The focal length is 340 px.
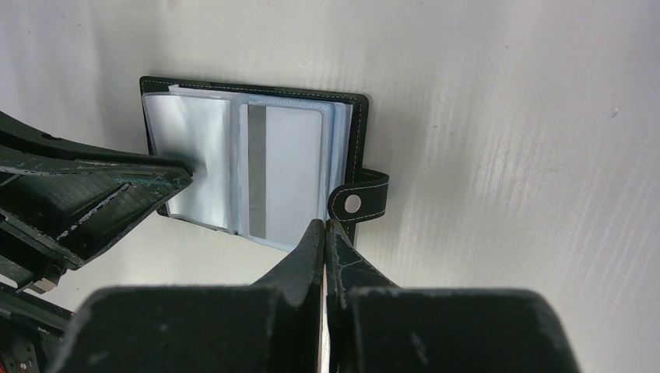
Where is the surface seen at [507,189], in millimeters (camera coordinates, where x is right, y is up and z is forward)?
(92, -1, 172)

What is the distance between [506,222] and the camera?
0.176m

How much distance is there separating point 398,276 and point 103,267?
0.893 feet

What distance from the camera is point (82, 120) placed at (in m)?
0.266

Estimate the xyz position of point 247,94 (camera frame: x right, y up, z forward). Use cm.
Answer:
(-4.8, 5.6, 20.0)

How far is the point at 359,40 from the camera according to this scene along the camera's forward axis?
17.8 cm

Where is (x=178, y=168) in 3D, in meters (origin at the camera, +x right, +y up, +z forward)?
(-0.098, 0.013, 0.220)

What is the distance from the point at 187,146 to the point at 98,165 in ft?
0.173

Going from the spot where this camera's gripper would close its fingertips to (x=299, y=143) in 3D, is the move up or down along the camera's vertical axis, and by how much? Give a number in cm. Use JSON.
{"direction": "up", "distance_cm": 4.2}

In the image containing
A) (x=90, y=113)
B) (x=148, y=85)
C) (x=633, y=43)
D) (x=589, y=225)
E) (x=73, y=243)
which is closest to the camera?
(x=633, y=43)

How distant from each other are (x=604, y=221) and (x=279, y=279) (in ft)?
0.543

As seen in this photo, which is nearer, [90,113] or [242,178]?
[242,178]

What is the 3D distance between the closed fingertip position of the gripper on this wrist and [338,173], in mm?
49

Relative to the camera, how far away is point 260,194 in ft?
0.697

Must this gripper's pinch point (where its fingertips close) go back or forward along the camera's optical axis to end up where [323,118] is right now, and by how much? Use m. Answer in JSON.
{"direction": "forward", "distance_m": 0.037}

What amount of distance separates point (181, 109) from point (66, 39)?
123mm

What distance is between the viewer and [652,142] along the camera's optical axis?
0.482 feet

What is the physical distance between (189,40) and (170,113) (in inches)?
1.91

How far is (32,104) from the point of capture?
28.2 centimetres

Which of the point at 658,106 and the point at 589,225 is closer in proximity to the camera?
the point at 658,106

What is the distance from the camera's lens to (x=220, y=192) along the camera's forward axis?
0.734ft

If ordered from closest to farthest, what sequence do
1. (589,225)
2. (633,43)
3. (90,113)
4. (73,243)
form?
(633,43), (589,225), (73,243), (90,113)

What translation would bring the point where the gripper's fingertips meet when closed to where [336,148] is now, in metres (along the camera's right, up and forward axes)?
(0.006, 0.039, 0.039)

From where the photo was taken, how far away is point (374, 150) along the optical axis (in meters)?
0.191

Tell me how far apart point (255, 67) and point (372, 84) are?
73mm

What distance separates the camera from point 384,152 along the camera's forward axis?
0.189 meters

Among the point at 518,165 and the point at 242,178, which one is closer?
the point at 518,165
